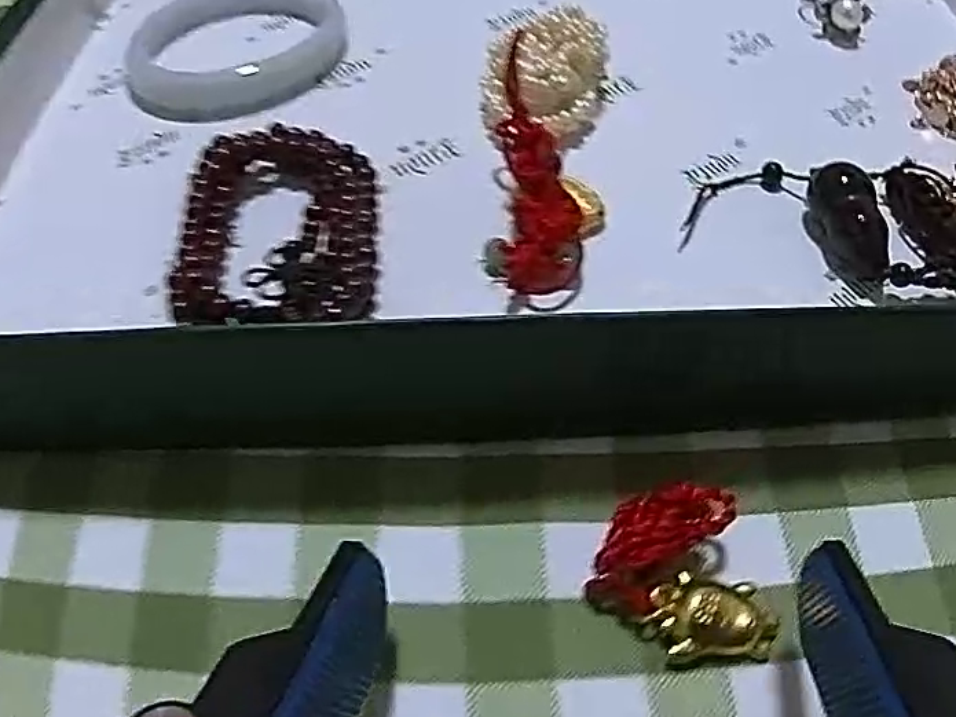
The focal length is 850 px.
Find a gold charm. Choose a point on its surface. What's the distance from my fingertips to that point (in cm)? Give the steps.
Where the fingertips would meet: pixel (594, 571), depth ≈ 13.1 cm
Gold charm: pixel (704, 618), depth ≈ 13.1 cm
Forward = object depth - fingertip depth = 13.1 - 13.1 = 0.0 cm
Right of the fingertips ≈ 1.8 cm
Down from the fingertips ≈ 0.8 cm
Straight-line distance = sqrt(forward^2 + right^2 + down^2) = sqrt(0.0^2 + 1.8^2 + 0.8^2) = 2.0 cm
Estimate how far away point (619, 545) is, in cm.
13.6
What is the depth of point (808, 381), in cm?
15.3
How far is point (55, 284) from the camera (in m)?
0.167
